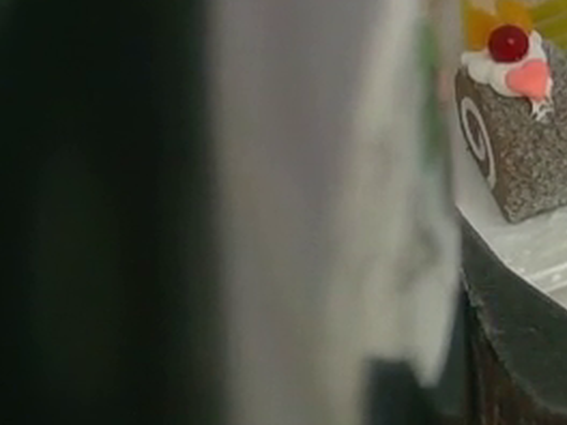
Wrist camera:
pixel 507,20 depth from viewpoint ... 11.5 inches
the brown roll slice at 527,138 depth (from camera) ... 10.7 inches
estimated depth of pixel 462,181 ... 12.2 inches
pixel 490,9 observed depth ... 11.7 inches
viewer distance to pixel 518,18 ... 11.7 inches
